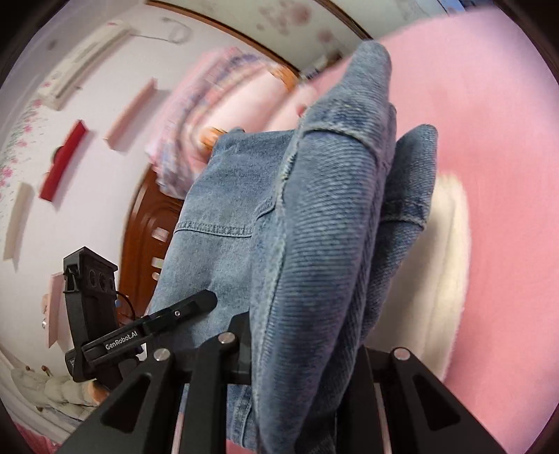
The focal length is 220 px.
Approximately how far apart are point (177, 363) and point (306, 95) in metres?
1.04

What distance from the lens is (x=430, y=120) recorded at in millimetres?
302

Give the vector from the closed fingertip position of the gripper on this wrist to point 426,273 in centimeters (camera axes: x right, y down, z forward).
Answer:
(12.0, -0.9, 1.8)

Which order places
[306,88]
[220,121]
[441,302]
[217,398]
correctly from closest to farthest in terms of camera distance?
[217,398] → [441,302] → [220,121] → [306,88]

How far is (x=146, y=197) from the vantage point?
0.96 m

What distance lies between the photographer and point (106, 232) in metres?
0.93

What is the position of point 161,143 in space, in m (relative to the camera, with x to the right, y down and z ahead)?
(-0.426, -0.349, 0.630)

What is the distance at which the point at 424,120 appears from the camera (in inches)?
12.46

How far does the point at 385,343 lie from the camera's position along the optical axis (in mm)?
144

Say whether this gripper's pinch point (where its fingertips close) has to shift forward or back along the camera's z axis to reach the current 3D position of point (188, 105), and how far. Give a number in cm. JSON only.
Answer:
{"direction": "forward", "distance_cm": 47.9}

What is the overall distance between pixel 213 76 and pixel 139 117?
0.72 metres

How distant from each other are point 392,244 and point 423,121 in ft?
1.40

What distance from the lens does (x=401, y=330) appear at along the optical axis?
141 mm

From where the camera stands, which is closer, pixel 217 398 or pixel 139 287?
pixel 217 398

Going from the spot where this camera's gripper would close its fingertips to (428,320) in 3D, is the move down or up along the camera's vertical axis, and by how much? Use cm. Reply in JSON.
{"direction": "down", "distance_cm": 2.7}

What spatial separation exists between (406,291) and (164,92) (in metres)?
1.60

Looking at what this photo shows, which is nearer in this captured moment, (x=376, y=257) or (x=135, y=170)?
(x=376, y=257)

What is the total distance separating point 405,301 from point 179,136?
2.503 feet

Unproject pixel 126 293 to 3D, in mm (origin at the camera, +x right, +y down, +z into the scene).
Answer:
(-838, 289, 922)

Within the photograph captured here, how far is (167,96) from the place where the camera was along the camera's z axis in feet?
3.40

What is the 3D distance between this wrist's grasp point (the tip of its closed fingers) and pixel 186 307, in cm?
8.8

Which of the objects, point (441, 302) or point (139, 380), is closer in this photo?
point (139, 380)

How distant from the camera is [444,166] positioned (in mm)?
259

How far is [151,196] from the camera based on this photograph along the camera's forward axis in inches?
38.07

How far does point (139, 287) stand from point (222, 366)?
1175mm

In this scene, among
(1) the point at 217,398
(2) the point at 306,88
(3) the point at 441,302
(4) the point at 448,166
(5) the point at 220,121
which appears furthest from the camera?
(2) the point at 306,88

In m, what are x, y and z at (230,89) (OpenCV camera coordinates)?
(-0.192, -0.572, 0.656)
